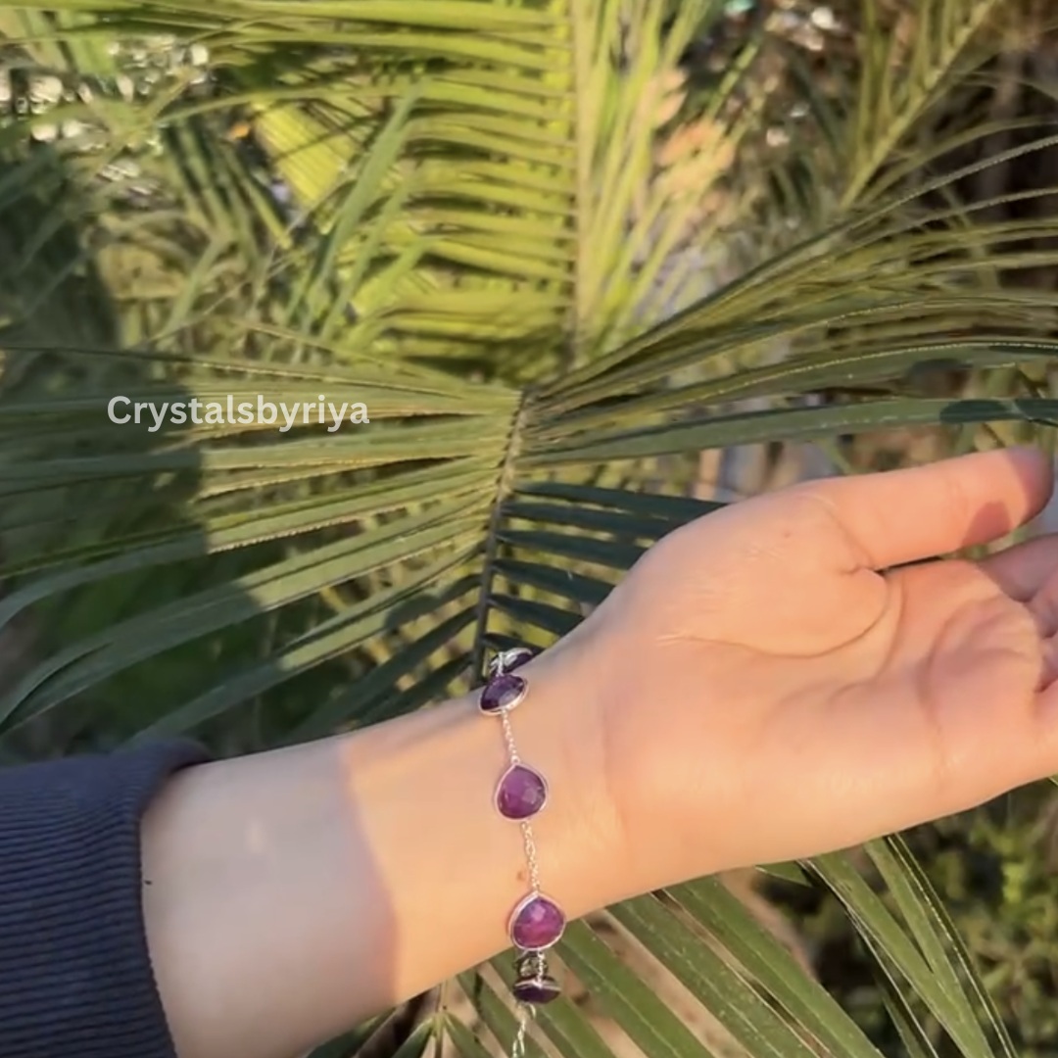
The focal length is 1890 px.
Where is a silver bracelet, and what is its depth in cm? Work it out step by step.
Position in the image: (519, 808)
Edges: (504, 652), (523, 1049)
Span in pixels = √((523 - 504)² + (1049 - 652)²) = 397 px
Real span ≈ 8.6 cm
Depth = focal length × real span / span in pixels = 1890 × 8.6 / 397 = 40.9 cm
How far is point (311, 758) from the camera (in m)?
0.42
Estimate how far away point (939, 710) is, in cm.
39.9
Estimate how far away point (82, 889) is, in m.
0.38
